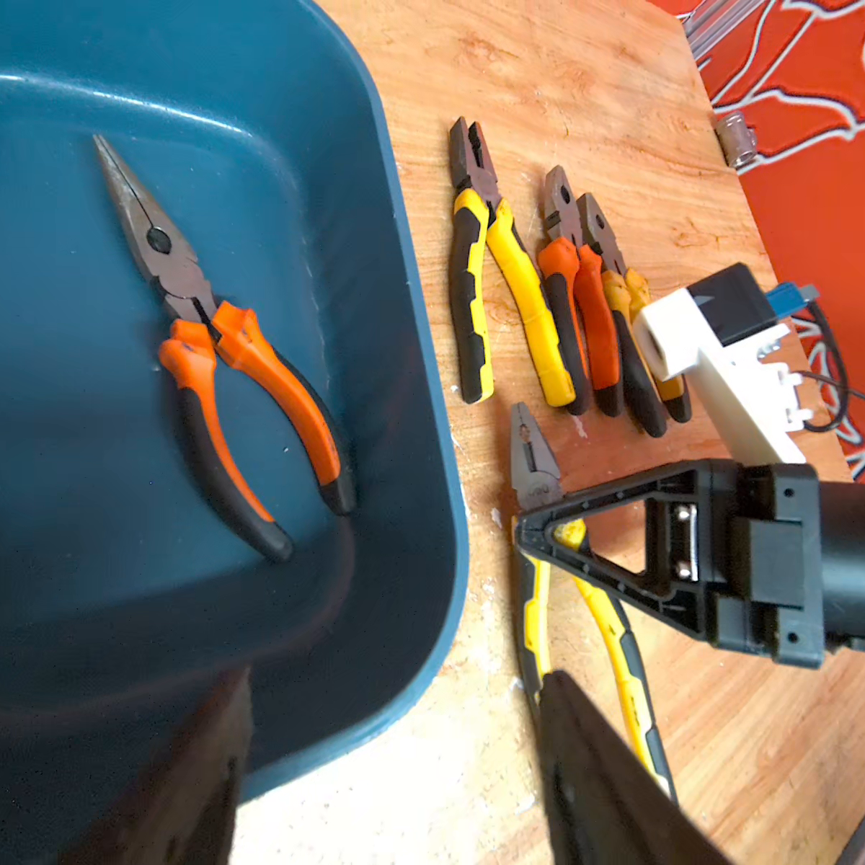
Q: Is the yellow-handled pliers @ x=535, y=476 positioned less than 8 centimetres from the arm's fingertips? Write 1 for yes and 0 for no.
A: 0
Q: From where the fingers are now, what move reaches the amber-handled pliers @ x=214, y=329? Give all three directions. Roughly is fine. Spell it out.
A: Left seven centimetres; up three centimetres; forward twelve centimetres.
